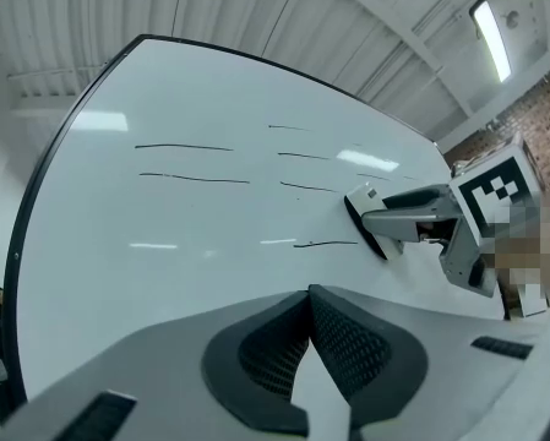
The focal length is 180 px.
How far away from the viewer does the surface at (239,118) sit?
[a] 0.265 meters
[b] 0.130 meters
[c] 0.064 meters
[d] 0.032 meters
[a]

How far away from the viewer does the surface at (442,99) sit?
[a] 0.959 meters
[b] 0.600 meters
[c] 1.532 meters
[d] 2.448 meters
[c]

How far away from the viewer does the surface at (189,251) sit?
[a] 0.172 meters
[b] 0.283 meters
[a]

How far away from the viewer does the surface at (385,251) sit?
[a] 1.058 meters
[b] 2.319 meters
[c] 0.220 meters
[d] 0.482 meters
[c]

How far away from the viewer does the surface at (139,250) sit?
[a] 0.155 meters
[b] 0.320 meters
[a]

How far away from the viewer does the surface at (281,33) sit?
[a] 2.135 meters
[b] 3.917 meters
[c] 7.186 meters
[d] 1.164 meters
[d]

